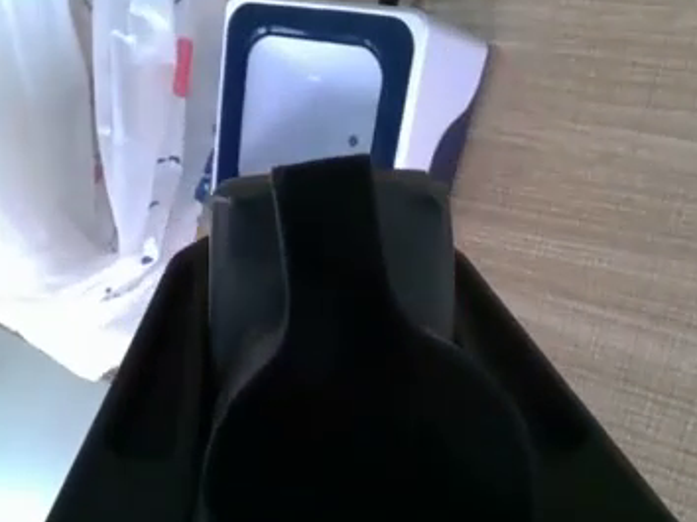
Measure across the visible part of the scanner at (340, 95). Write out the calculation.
Real size ≈ 10.6 cm
Endpoints: (220, 89), (474, 103)
Apparent size = sqrt((474 - 220)^2 + (103 - 89)^2) = 254 px
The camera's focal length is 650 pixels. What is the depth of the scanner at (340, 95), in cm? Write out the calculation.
Distance = focal length * real size / apparent size = 650 * 10.6 / 254 = 27.1 cm
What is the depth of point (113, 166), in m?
0.301
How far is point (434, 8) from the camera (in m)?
0.284
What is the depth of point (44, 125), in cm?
41.8
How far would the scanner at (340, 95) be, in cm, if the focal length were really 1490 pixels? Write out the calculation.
Distance = focal length * real size / apparent size = 1490 * 10.6 / 254 = 62.2 cm
